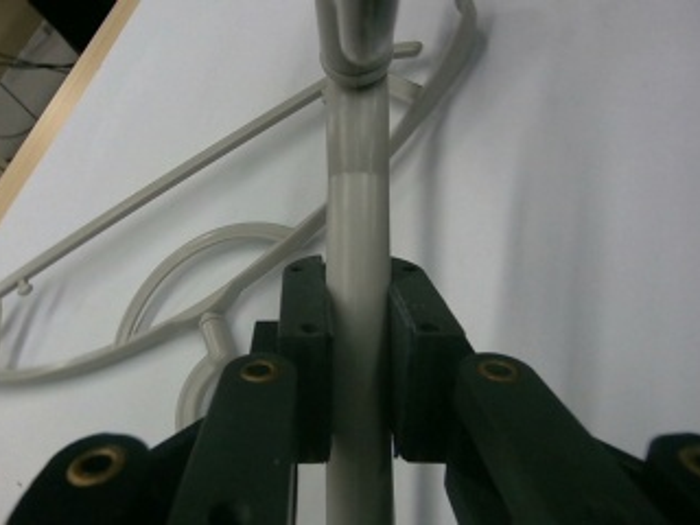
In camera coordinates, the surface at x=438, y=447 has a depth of 8.1 cm.
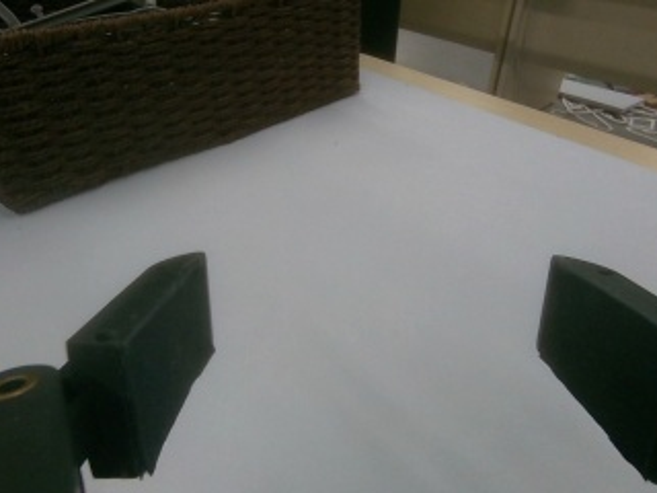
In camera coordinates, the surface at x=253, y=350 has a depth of 24.6 cm.
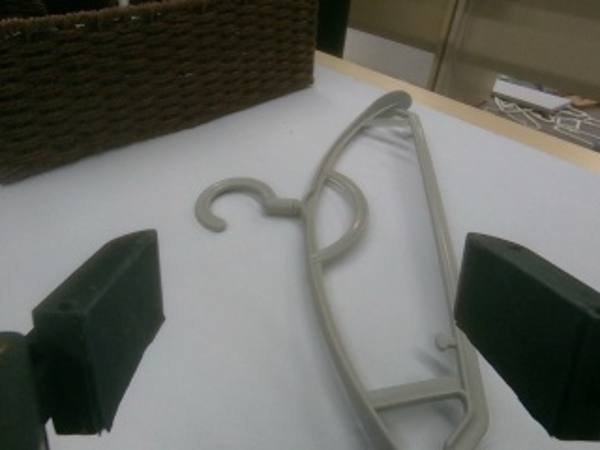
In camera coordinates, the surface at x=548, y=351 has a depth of 7.6 cm.
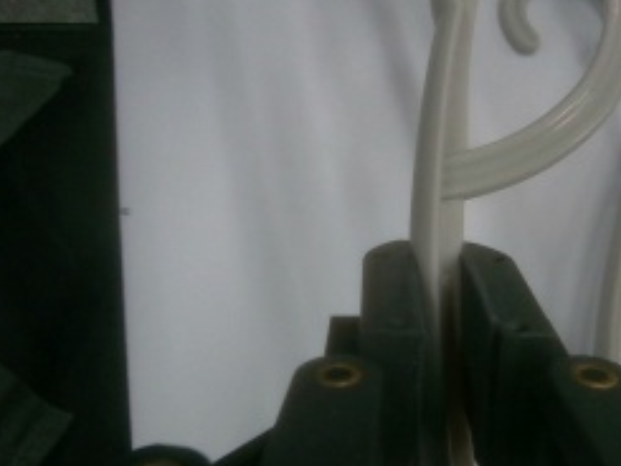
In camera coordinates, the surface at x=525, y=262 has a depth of 20.5 cm.
